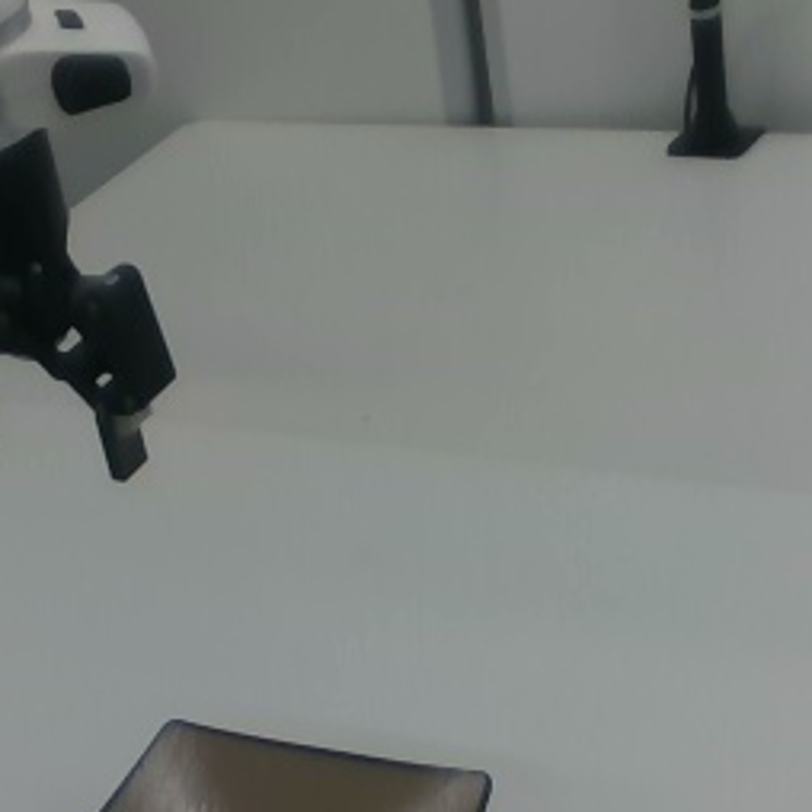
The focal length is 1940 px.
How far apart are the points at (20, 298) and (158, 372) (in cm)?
6.8
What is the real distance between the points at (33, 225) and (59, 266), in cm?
2.5
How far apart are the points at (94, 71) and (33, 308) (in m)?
0.111
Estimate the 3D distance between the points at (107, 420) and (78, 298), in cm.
6.0
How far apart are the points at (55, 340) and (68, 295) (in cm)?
2.7
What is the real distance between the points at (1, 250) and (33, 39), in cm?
9.0
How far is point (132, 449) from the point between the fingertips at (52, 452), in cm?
5.9
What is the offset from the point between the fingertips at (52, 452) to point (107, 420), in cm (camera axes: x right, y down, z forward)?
3.1, -1.2, -5.1
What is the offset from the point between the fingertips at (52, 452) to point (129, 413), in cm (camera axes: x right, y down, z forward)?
4.1, -1.5, -4.9
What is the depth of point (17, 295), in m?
0.845
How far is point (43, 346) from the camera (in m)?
0.847
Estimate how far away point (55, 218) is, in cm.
83.1
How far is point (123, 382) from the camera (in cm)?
84.1
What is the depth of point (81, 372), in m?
0.852
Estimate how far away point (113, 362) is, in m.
0.837
